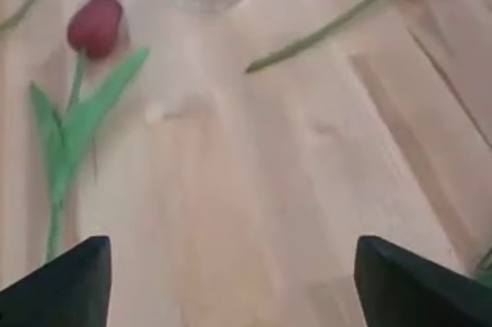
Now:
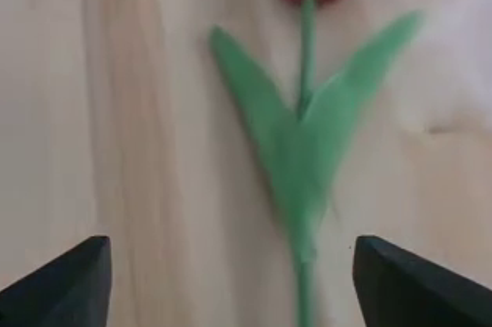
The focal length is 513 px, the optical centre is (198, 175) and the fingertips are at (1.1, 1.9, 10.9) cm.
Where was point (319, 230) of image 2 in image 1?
[72, 189]
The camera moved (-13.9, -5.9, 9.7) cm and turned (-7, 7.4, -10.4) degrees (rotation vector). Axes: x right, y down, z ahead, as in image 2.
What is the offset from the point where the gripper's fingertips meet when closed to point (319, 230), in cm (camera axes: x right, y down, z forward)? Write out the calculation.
Match in image 1: (72, 189)
Lens distortion: small
Corrected for the turn = (72, 189) rotated by (7, -7.4, 10.4) degrees = (3, 95)
Shift in x = 3 - 319 = -316 px
Pixels from centre = 3 - 198 = -195 px
Depth = (focal length · move right - pixels from centre · move ahead) / shift = (513 · (-13.9) - (-195) · 9.7) / (-316) = (-7130.7 - (-1891.5)) / (-316) = -5239.2 / (-316) = 16.6 cm
Right of the camera = (x - centre x) · depth / focal length = (319 - 198) · 16.6 / 513 = 3.9 cm
Down from the camera = (y - centre y) · depth / focal length = (230 - 175) · 16.6 / 513 = 1.8 cm
Offset = (right, down, depth) - fingertips = (3.9, 1.8, 16.6) - (1.1, 1.9, 10.9) = (2.8, -0.1, 5.7) cm
Between the fingers? no
